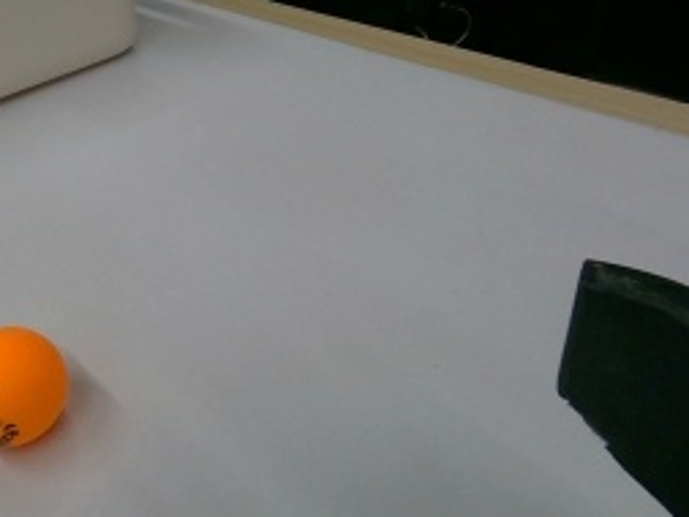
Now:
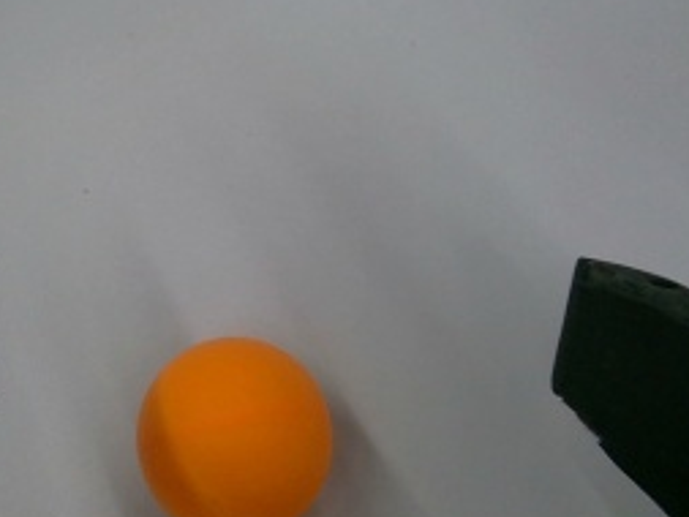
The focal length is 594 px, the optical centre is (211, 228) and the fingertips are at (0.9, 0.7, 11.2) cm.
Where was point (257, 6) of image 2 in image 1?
[27, 178]
